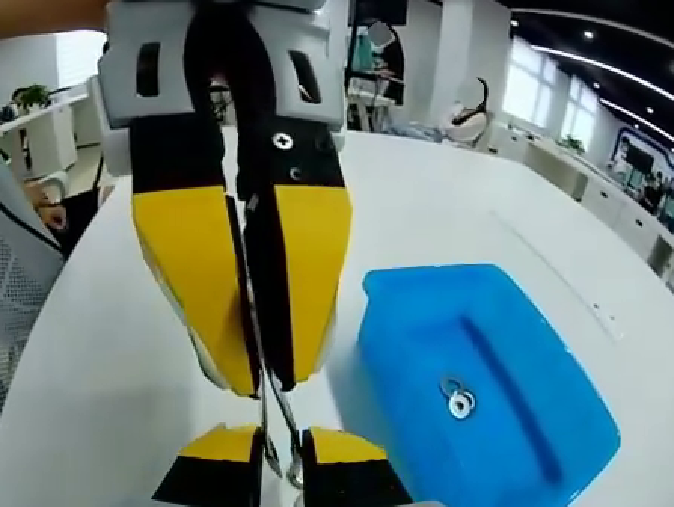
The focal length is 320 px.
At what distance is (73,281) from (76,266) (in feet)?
0.077

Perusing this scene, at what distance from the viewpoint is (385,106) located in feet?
7.420

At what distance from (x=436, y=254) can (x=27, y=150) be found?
152.86 inches

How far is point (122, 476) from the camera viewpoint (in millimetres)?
101

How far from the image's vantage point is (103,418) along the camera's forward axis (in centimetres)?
12.3

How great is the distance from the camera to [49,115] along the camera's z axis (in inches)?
75.32

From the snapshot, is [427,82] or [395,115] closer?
[395,115]

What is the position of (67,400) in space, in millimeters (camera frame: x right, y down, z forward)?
(-155, 84, 122)

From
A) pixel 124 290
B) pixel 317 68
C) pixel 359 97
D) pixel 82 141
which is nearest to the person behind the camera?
pixel 317 68

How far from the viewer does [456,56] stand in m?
3.340

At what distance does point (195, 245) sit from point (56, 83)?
499.1cm

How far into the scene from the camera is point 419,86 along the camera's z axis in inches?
158.25

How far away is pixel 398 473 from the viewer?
0.137 meters

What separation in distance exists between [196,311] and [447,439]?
0.374ft

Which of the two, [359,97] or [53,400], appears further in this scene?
[359,97]

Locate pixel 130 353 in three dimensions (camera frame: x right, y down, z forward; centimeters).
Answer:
(-12.9, 6.2, 16.4)

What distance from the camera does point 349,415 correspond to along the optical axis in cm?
16.3
